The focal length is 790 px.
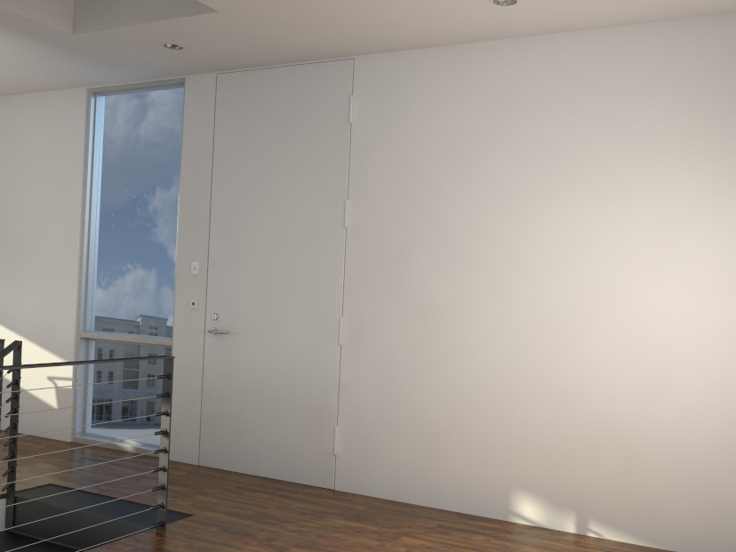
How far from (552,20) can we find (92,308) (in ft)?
10.6

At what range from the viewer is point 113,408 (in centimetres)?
488

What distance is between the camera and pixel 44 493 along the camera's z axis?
3723 mm

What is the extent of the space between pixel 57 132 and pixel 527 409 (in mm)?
3455

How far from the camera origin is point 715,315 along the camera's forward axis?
3133 millimetres

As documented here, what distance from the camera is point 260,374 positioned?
166 inches

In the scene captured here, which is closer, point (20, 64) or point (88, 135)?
point (20, 64)

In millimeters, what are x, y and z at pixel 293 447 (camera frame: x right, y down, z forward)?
(-386, 894, 4101)

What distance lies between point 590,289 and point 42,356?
350 cm

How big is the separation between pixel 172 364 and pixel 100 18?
1.79m

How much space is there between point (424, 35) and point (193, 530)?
2393mm

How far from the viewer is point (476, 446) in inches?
142

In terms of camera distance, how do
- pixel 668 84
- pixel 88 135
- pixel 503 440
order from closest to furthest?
pixel 668 84
pixel 503 440
pixel 88 135

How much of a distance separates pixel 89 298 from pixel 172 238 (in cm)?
76

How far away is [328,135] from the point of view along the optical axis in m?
4.08

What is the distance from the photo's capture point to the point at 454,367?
12.1 feet

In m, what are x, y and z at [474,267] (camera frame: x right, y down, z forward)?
(0.49, -0.04, 3.65)

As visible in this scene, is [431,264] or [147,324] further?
[147,324]

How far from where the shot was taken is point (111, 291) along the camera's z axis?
16.0 feet

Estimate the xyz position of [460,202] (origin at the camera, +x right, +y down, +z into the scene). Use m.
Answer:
(0.43, -0.35, 3.70)

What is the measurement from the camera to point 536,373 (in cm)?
349

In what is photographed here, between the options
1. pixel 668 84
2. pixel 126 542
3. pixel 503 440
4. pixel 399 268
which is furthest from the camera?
pixel 399 268

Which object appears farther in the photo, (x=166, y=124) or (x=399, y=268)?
(x=166, y=124)
